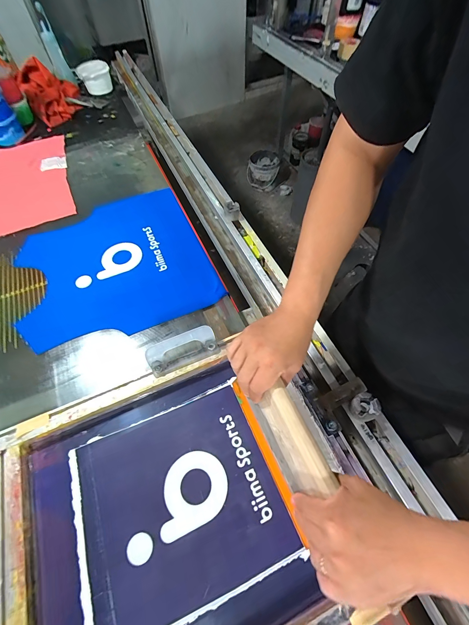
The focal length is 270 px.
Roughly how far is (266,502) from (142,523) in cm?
17.5

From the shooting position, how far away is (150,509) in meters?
0.388

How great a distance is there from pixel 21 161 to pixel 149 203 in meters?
0.457

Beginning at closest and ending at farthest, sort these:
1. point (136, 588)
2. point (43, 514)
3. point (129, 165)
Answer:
point (136, 588) → point (43, 514) → point (129, 165)

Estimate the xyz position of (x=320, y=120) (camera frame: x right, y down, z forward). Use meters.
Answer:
(0.583, -1.308, 1.858)

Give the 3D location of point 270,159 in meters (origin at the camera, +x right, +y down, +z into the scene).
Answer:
(0.259, -1.115, 1.986)

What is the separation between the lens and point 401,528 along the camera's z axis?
253mm

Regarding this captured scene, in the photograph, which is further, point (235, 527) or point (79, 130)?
point (79, 130)

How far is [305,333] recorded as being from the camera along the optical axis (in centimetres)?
36.2

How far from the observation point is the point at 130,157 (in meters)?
0.831

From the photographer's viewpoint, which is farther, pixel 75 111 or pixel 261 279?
pixel 75 111

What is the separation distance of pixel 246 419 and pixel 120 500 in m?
0.215

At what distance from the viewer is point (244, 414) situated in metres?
0.450

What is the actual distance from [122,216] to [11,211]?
0.464 meters

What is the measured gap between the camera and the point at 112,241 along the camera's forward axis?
0.645 m

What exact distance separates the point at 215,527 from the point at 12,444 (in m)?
0.328

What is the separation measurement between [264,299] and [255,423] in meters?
0.246

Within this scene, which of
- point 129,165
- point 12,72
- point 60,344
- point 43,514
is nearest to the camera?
point 43,514

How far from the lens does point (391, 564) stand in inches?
9.66

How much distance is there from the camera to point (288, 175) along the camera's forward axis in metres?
1.966

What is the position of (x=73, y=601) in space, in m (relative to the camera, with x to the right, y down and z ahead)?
(-0.202, 0.362, 0.342)

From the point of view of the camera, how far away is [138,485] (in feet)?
1.320
